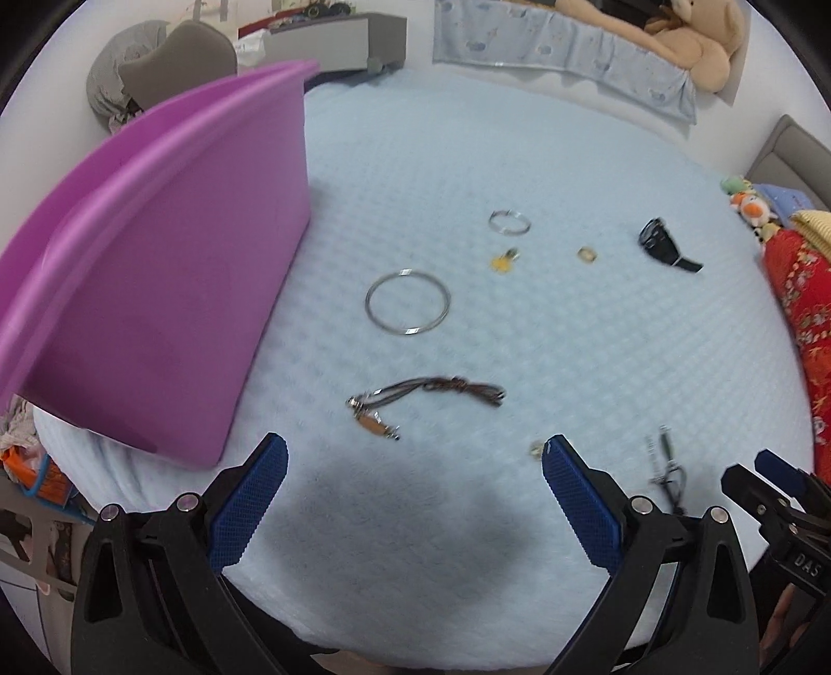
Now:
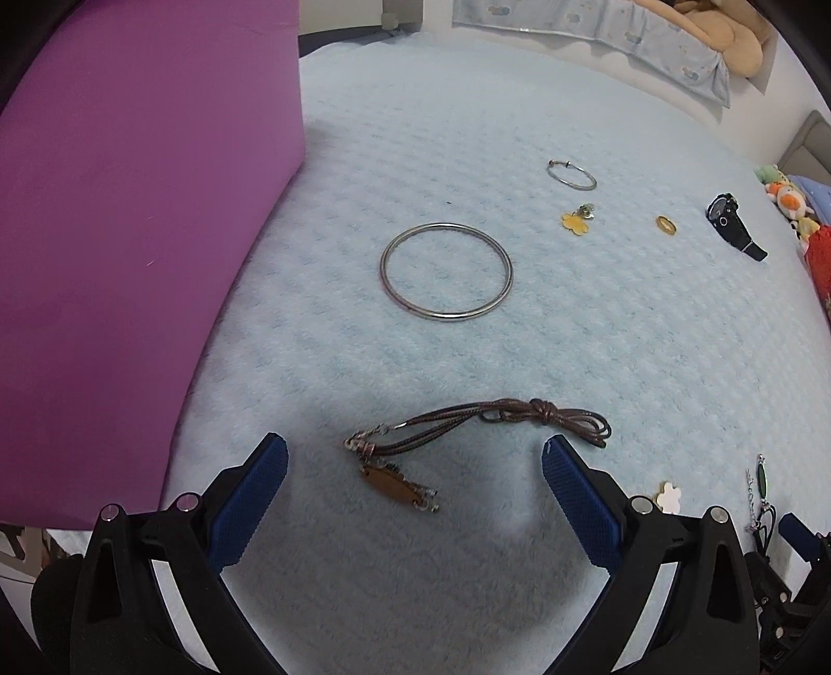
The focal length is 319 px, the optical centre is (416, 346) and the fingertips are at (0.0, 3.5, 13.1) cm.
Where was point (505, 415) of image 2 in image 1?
[437, 386]
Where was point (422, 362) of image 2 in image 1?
[391, 358]
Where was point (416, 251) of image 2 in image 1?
[388, 291]
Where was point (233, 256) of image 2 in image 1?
[268, 294]
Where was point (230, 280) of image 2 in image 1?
[268, 310]
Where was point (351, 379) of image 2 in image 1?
[349, 368]
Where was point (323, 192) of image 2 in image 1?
[325, 247]
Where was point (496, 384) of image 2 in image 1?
[434, 370]
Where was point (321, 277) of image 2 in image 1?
[328, 308]
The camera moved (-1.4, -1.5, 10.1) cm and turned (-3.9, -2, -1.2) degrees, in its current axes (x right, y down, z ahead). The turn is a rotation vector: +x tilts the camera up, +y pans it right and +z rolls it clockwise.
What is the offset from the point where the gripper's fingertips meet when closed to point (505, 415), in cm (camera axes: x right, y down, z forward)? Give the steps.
Match in image 1: (437, 386)
Lens distortion: small
Without the rotation = (437, 386) rotated by (3.9, 2, 1.2) degrees = (447, 365)
Disparity in x = 447 - 505 = -58 px
Pixels from centre = 447 - 416 = 31 px
Depth = (focal length * move right - pixels from centre * move ahead) / disparity = (319 * (-1.4) - 31 * 10.1) / (-58) = (-446.6 - 313.1) / (-58) = -759.7 / (-58) = 13.1 cm
Right of the camera: about 3.8 cm
Down from the camera: about 2.9 cm
Offset = (right, down, depth) - fingertips = (3.8, 2.9, 13.1) - (0.0, 3.5, 13.1) = (3.8, -0.6, 0.0) cm
Would the fingertips close on that exact spot? maybe
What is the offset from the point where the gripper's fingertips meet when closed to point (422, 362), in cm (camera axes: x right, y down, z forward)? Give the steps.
Match in image 1: (391, 358)
Lens distortion: small
Without the rotation = (391, 358) rotated by (3.9, 2, 1.2) degrees = (402, 336)
Disparity in y = 336 - 362 = -26 px
Pixels from centre = 336 - 346 = -10 px
Depth = (focal length * move down - pixels from centre * move ahead) / disparity = (319 * (-1.5) - (-10) * 10.1) / (-26) = (-478.5 - (-101)) / (-26) = -377.5 / (-26) = 14.5 cm
Right of the camera = (x - centre x) * depth / focal length = (422 - 416) * 14.5 / 319 = 0.3 cm
Down from the camera = (y - centre y) * depth / focal length = (362 - 346) * 14.5 / 319 = 0.7 cm
Offset = (right, down, depth) - fingertips = (0.3, 0.7, 14.5) - (0.0, 3.5, 13.1) = (0.3, -2.8, 1.4) cm
Would the fingertips close on that exact spot? no
